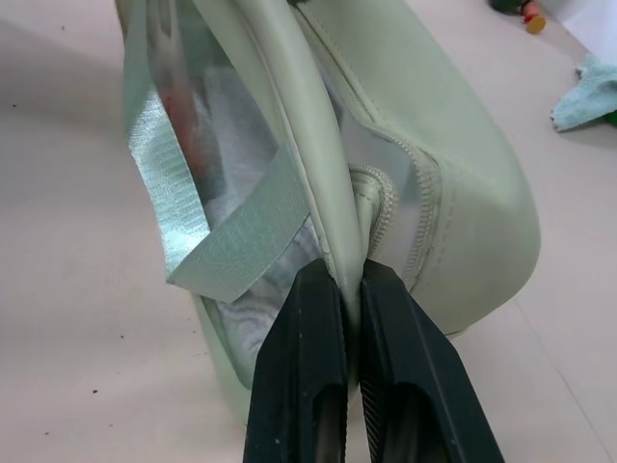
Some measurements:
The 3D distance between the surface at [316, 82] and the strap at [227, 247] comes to 0.067 m.
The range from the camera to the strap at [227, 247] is 0.131 m.
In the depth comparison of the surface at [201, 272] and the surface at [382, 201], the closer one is the surface at [382, 201].
